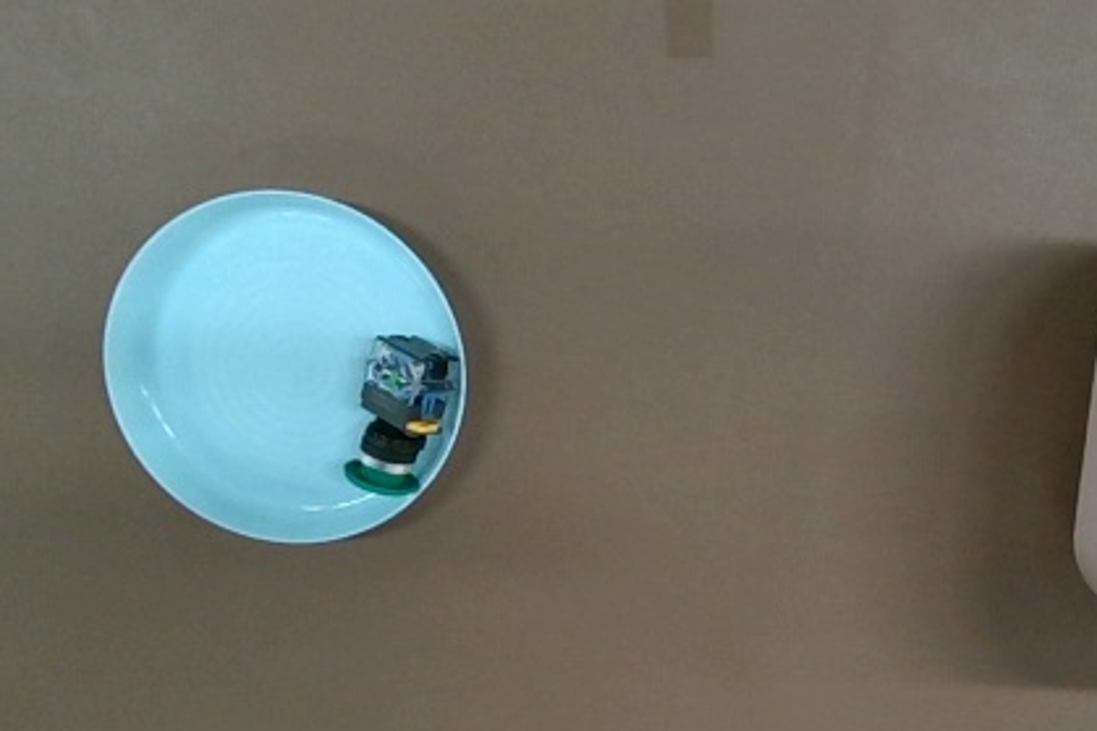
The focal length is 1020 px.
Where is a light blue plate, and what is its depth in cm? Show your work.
Location: (250, 310)
Opposite edges: (164, 487), (405, 246)
Span in the image = √((405 - 164)² + (487 - 246)²) = 341 px
Real span ≈ 18.4 cm
Distance from the camera = focal length × real span / span in the image = 1020 × 18.4 / 341 = 55.0 cm
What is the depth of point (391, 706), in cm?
58.4
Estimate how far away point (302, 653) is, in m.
0.575
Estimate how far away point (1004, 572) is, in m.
0.576
